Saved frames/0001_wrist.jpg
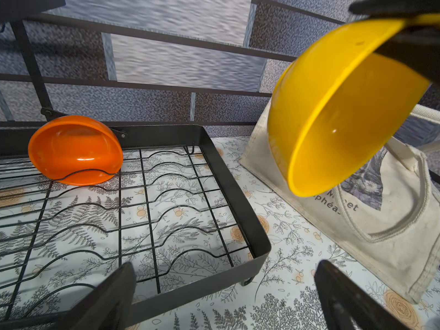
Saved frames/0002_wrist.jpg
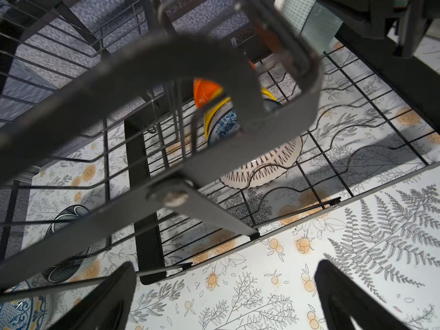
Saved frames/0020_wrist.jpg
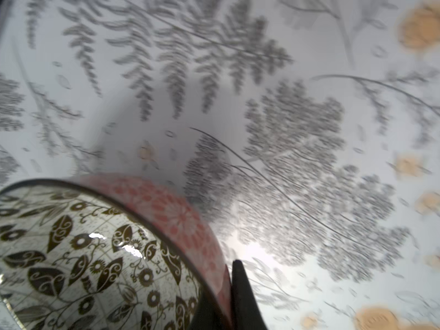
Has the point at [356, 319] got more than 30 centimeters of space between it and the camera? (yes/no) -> No.
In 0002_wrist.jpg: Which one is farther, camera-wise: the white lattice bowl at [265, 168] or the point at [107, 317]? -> The white lattice bowl at [265, 168].
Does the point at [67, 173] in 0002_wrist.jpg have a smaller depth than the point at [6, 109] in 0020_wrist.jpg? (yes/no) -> No.
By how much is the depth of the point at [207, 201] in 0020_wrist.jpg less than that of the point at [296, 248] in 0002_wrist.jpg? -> 12.5 centimeters.
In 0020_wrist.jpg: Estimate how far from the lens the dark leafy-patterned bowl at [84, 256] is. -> 11.8 centimeters.
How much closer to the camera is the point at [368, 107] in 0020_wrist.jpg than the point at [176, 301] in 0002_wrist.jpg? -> 17.9 centimeters.
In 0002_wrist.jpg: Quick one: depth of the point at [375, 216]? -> 23.1 centimeters.
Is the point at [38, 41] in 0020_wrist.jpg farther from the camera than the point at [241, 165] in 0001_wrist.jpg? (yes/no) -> No.
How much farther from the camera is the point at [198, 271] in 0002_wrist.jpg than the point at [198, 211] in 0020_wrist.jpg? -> 15.6 centimeters.
